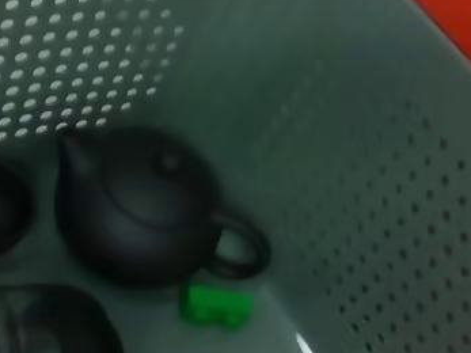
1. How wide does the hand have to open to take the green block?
Approximately 0.7 inches.
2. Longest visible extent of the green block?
Approximately 1.4 inches.
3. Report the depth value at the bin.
Approximately 13.6 inches.
